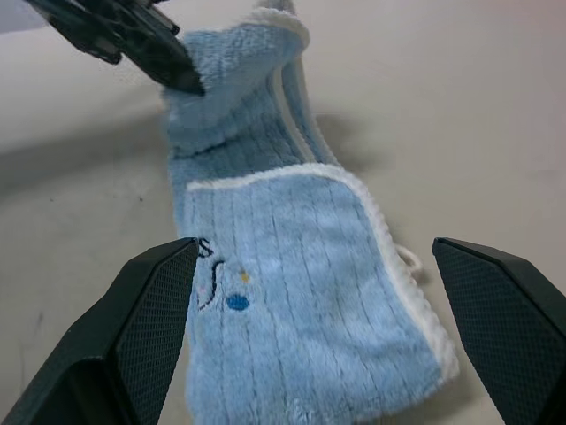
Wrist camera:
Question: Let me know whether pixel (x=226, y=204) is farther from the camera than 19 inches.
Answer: No

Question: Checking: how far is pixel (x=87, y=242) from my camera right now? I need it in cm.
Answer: 22.9 centimetres, roughly.

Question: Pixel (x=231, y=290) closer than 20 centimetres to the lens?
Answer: Yes

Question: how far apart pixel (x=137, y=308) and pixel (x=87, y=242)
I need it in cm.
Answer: Around 19.4 centimetres.

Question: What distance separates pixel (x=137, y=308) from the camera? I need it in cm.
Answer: The camera is 6.4 centimetres from pixel (x=137, y=308).

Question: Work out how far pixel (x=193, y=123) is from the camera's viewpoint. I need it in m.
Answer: Its depth is about 0.240 metres.

